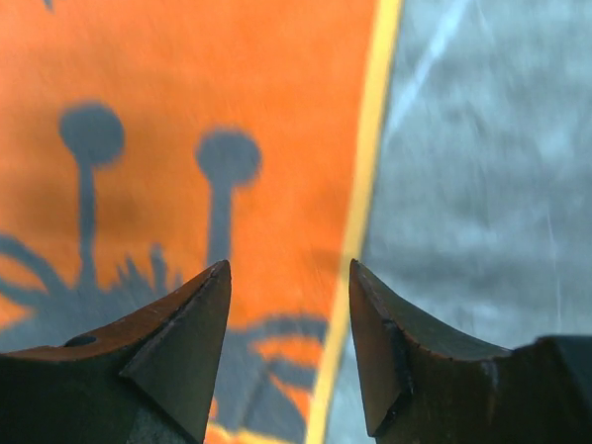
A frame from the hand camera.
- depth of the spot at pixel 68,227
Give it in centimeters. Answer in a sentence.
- Seen from the camera, the spot at pixel 68,227 lies at a depth of 23.9 centimeters.
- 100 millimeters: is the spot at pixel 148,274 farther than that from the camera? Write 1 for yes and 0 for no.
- 1
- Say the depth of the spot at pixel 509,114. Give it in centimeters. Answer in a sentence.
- From where the picture was taken, the spot at pixel 509,114 is about 17.8 centimeters away.
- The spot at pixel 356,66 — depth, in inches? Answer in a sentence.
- The depth of the spot at pixel 356,66 is 7.3 inches.
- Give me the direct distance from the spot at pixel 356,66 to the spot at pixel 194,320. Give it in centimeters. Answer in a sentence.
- Taking depth into account, the spot at pixel 356,66 and the spot at pixel 194,320 are 14.3 centimeters apart.
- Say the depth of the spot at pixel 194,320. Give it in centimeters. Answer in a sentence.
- The depth of the spot at pixel 194,320 is 10.1 centimeters.
